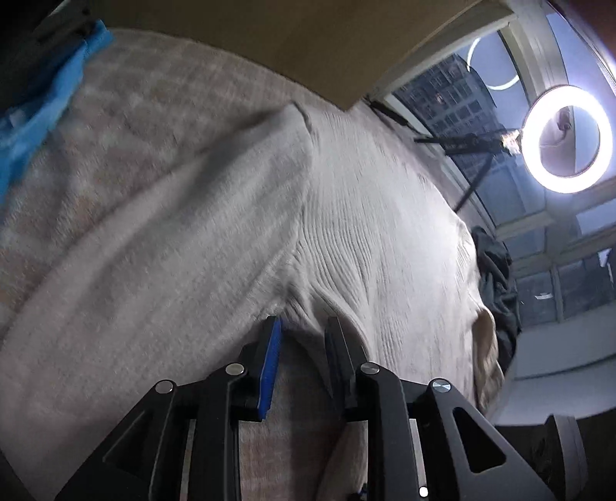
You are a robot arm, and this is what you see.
What's the straight distance from the dark garment seen at <497, 278> over to the white ribbed knit sweater seen at <385, 231> (m)? 0.391
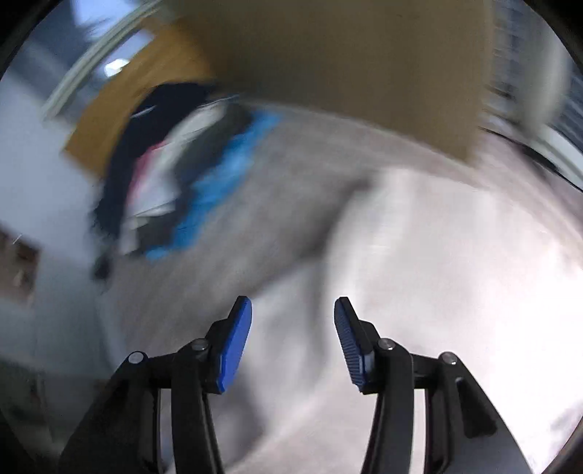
What's the straight distance from the sweater seen at <437, 255> over to the spot at pixel <416, 197> (m)? 0.059
